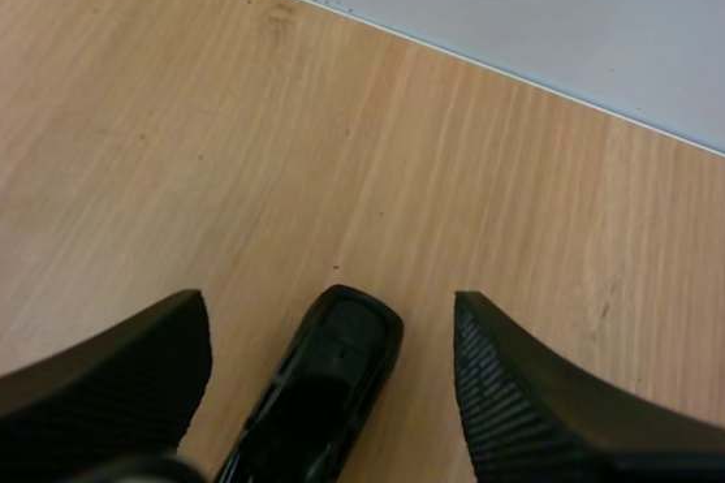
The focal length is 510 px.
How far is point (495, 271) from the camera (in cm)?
16.3
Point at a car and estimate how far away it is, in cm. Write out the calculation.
Position in the image: (318, 383)
Edge pixels: (272, 378), (362, 426)
Span in the image = √((362 - 272)² + (426 - 378)²) = 102 px
Real span ≈ 2.6 cm
Distance = focal length × real span / span in the image = 510 × 2.6 / 102 = 13.0 cm
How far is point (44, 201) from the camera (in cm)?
15.5
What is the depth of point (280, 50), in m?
0.183
